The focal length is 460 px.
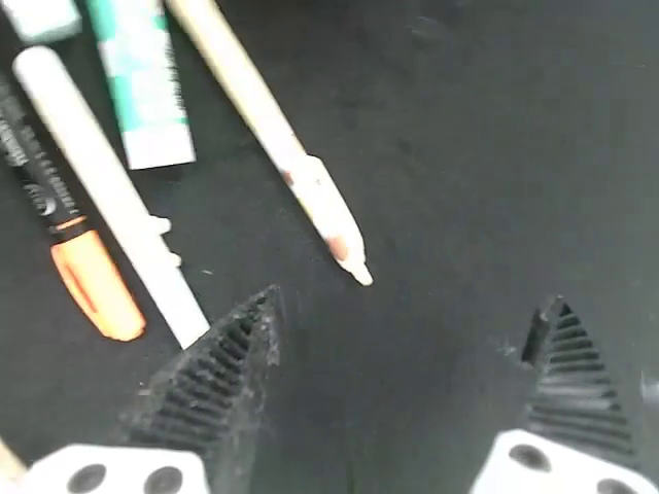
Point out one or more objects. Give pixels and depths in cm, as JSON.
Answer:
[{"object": "white pen", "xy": [103, 186], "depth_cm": 16.2}]

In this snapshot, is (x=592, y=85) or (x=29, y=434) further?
(x=592, y=85)

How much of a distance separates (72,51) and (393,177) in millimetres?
131

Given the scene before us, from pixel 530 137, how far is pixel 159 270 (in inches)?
7.46

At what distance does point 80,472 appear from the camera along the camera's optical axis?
0.237ft

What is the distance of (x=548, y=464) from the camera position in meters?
0.073

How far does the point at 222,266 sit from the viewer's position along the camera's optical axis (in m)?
0.183

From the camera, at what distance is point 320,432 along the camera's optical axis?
0.693 feet

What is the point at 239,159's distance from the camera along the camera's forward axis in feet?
0.597

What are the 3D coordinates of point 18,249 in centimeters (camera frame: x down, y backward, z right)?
(0.1, -15.6, -10.7)

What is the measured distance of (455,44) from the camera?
0.215m

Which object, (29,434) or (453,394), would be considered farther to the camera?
(453,394)

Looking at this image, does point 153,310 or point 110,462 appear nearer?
point 110,462

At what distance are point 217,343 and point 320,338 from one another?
98mm

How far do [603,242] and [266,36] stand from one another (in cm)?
21.6

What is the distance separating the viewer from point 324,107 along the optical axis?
0.193 metres

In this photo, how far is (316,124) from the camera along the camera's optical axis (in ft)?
0.632

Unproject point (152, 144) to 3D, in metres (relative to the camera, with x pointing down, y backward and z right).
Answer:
(-0.035, -0.157, -0.062)
